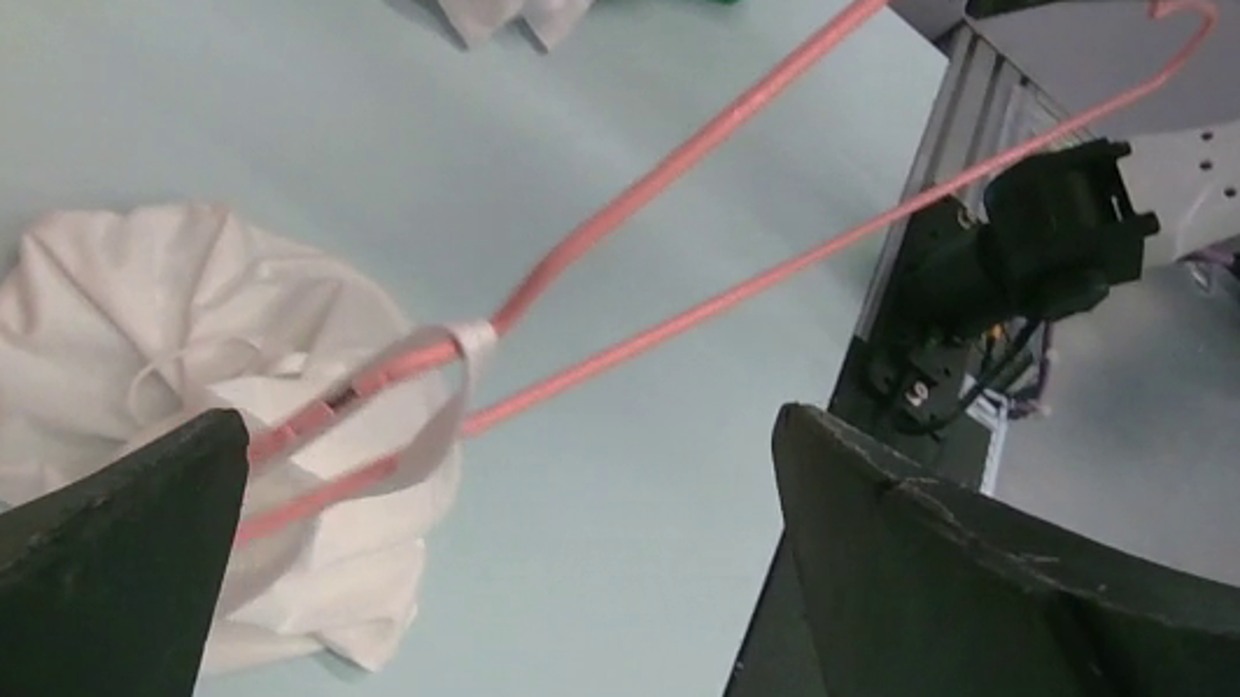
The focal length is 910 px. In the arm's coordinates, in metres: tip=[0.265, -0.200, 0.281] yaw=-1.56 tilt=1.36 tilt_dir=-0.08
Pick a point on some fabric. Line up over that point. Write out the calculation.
Fabric: at (141, 320)
Where the gripper would land: (268, 632)
Error right in the image ≈ -0.070 m
Error up in the image ≈ 0.127 m
Image right, in the arm's axes = (cos(yaw), sin(yaw)) = (cos(-1.56), sin(-1.56)) = (0.011, -1.000)
Image up, in the arm's axes = (-sin(yaw), cos(yaw)) = (1.000, 0.011)
Move = error right × image right + error up × image up = -0.070 × (0.011, -1.000) + 0.127 × (1.000, 0.011) = (0.126, 0.071) m
Goal = tip + move = (0.265, -0.200) + (0.126, 0.071) = (0.391, -0.129) m
Length of the move = √(0.126² + 0.071²) = 0.145 m
Already lined up (within 0.02 m)? 0.145 ≥ 0.02, so no
